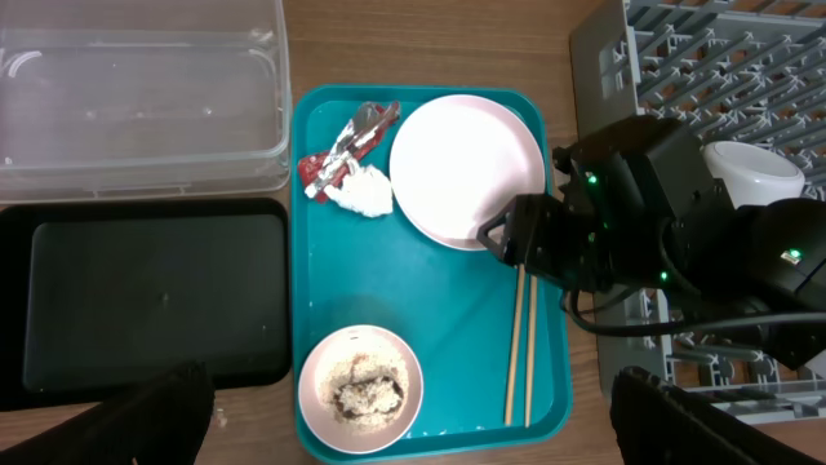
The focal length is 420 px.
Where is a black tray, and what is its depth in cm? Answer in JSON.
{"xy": [145, 284], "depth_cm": 43.1}
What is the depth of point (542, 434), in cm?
46.1
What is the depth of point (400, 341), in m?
0.421
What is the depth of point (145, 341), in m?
0.423
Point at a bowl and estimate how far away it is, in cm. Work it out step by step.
Pixel: (356, 340)
Edge pixels: (298, 390), (422, 390)
Span in pixels = 422 - 298 = 124 px
Physical span ≈ 12.1 cm
Distance from the camera = focal length · physical span / span in pixels = 420 · 12.1 / 124 = 41.0 cm
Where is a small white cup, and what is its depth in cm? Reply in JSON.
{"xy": [764, 180], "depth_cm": 42.9}
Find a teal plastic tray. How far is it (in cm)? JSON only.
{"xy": [377, 277], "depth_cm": 47.1}
